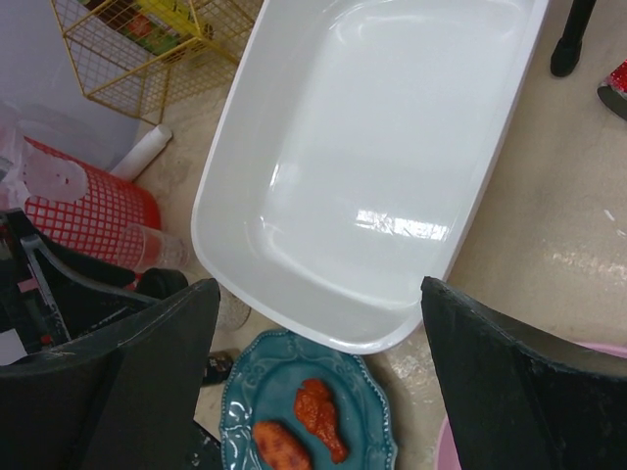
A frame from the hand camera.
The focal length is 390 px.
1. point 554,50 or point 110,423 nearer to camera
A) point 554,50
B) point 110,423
B)
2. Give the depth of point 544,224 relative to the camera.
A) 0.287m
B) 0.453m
A)
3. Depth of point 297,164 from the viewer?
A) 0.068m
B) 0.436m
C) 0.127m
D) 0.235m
B)
